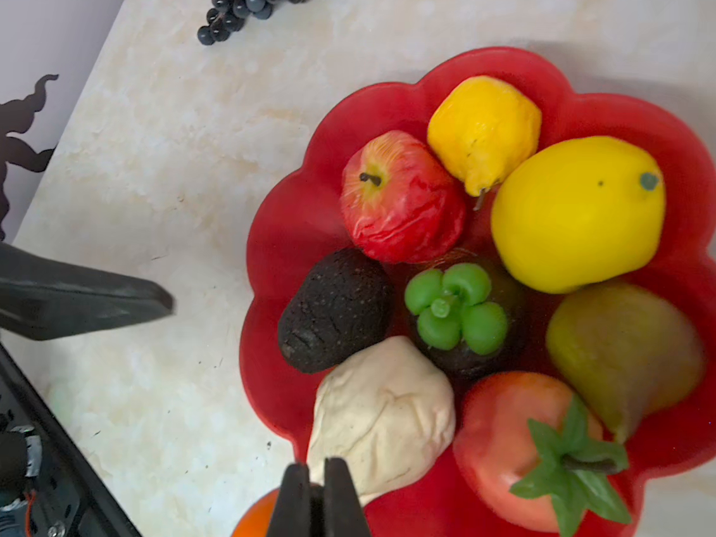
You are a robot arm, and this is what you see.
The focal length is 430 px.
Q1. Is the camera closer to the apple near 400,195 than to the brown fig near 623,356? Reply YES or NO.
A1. NO

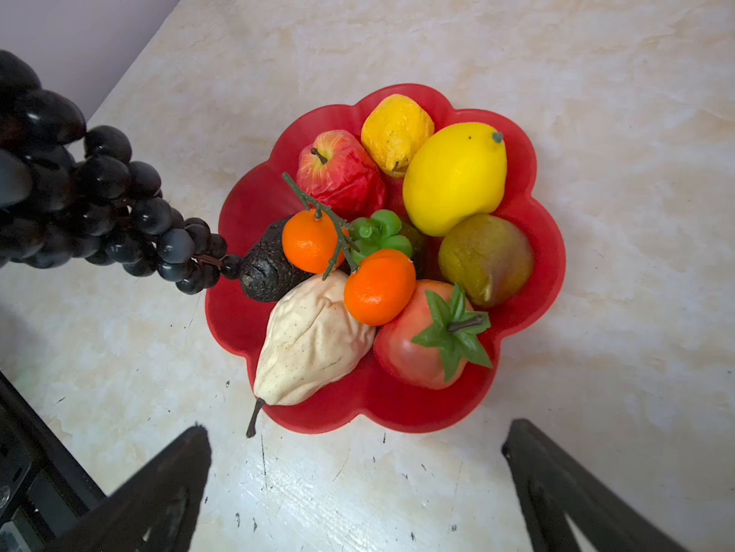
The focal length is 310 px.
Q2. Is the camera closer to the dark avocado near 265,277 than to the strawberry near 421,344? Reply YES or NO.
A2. NO

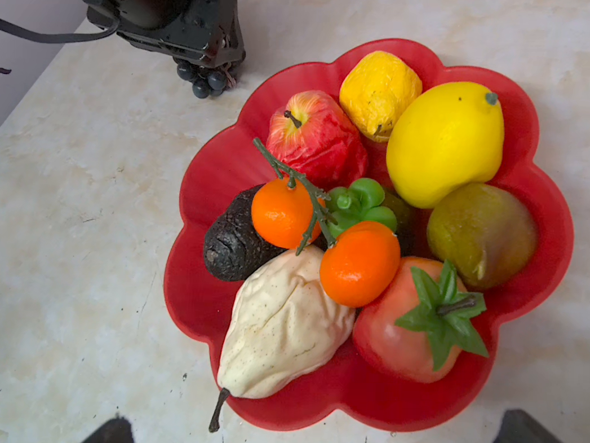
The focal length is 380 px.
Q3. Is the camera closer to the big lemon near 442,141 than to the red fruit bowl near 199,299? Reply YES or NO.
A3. YES

